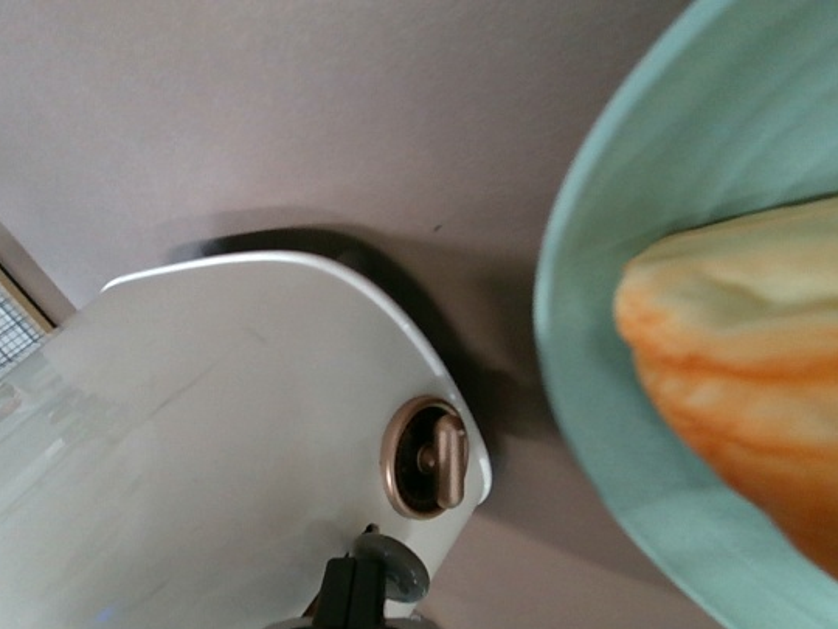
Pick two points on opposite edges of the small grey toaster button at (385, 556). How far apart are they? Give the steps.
Physical size: about 2.3 cm
Opposite edges: (367, 532), (419, 599)
Size in pixels = sqrt((419 - 367)^2 + (599 - 532)^2) = 85 px
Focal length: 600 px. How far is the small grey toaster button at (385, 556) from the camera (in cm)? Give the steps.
Distance = focal length * physical size / size in pixels = 600 * 2.3 / 85 = 16.2 cm
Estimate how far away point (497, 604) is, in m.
0.384
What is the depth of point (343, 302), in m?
0.192
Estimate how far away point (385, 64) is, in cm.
14.6
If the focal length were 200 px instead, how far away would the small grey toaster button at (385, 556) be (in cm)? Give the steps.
Distance = focal length * physical size / size in pixels = 200 * 2.3 / 85 = 5.4 cm
